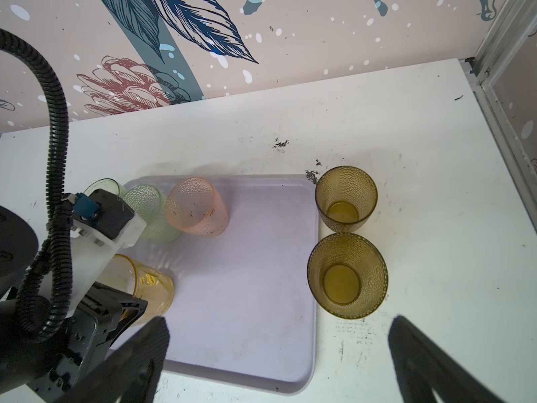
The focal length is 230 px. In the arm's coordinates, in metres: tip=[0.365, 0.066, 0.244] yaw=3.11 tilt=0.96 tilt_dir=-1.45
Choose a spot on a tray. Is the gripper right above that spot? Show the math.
Tray: pixel (240, 315)
Going straight down, the gripper lands at: (314, 323)
Gap right in the image ≈ -0.100 m
Gap up in the image ≈ 0.010 m
Image right, in the arm's axes = (cos(yaw), sin(yaw)) = (cos(3.11), sin(3.11)) = (-1.000, 0.032)
Image up, in the arm's axes = (-sin(yaw), cos(yaw)) = (-0.032, -1.000)
Move = gap right · image right + gap up · image up = -0.100 · (-1.000, 0.032) + 0.010 · (-0.032, -1.000) = (0.100, -0.013) m
Target = tip + move = (0.365, 0.066) + (0.100, -0.013) = (0.465, 0.053) m
Length of the move = √(0.100² + (-0.013)²) = 0.101 m
Lined up (within 0.02 m)? 0.101 ≥ 0.02, so no
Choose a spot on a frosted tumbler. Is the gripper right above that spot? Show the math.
Frosted tumbler: pixel (209, 224)
Going straight down, the gripper lands at: (314, 323)
Gap right in the image ≈ -0.130 m
Gap up in the image ≈ 0.115 m
Image right, in the arm's axes = (cos(yaw), sin(yaw)) = (cos(3.11), sin(3.11)) = (-1.000, 0.032)
Image up, in the arm's axes = (-sin(yaw), cos(yaw)) = (-0.032, -1.000)
Move = gap right · image right + gap up · image up = -0.130 · (-1.000, 0.032) + 0.115 · (-0.032, -1.000) = (0.126, -0.119) m
Target = tip + move = (0.365, 0.066) + (0.126, -0.119) = (0.491, -0.053) m
Length of the move = √(0.126² + (-0.119)²) = 0.173 m
Lined up (within 0.02 m)? 0.173 ≥ 0.02, so no
